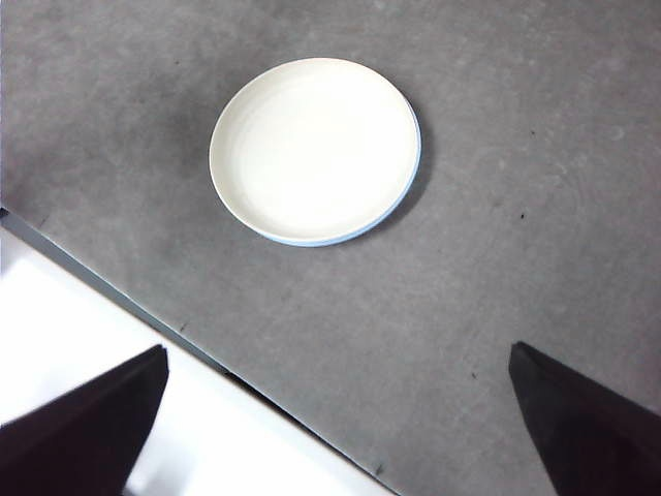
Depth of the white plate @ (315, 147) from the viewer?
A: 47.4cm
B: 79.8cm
A
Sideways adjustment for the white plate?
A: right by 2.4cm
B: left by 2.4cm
B
